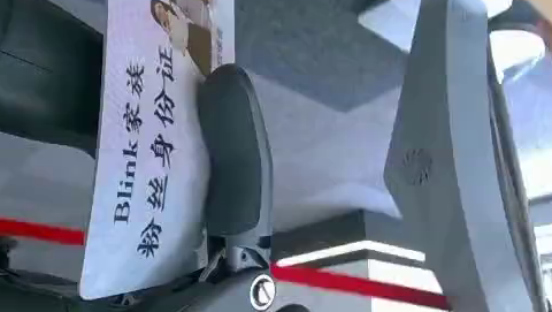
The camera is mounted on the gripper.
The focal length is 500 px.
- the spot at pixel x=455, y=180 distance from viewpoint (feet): 4
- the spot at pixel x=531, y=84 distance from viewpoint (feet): 7
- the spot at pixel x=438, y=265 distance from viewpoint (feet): 4
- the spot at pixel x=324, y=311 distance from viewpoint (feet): 11
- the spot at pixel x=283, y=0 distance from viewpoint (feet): 5
